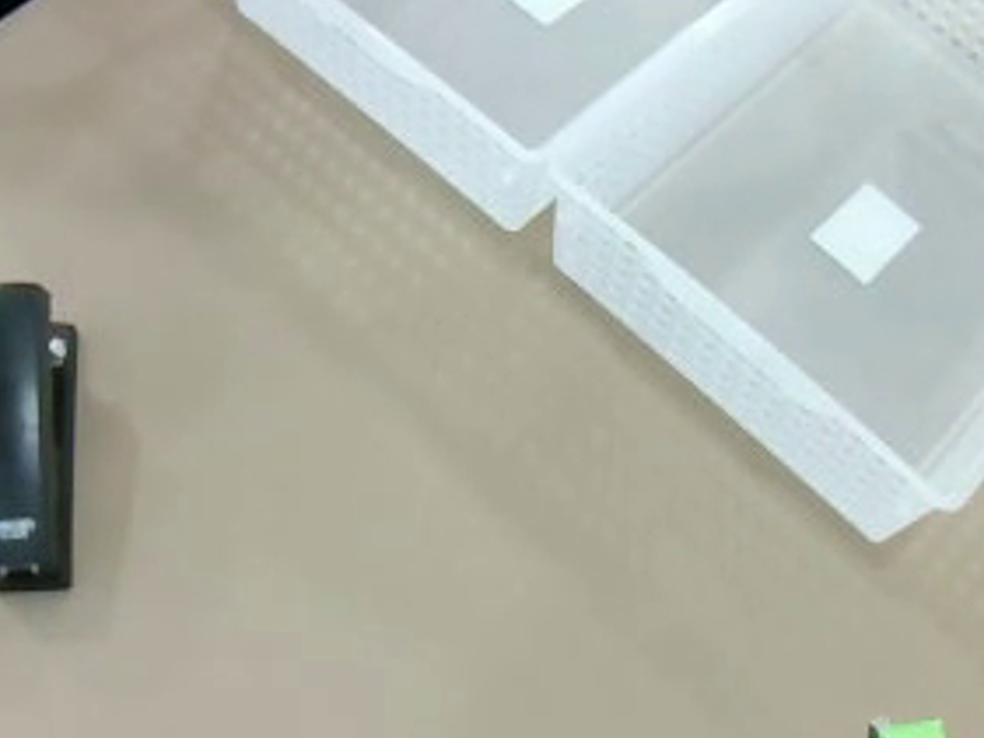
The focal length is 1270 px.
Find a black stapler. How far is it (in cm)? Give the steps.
Pixel: (29, 355)
Opposite edges: (26, 285), (26, 589)
Span in pixels = 589 − 285 = 304 px
Real span ≈ 11.9 cm
Depth = focal length × real span / span in pixels = 1270 × 11.9 / 304 = 49.7 cm
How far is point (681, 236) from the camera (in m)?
0.577
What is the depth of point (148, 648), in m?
0.488
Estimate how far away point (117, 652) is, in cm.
48.7
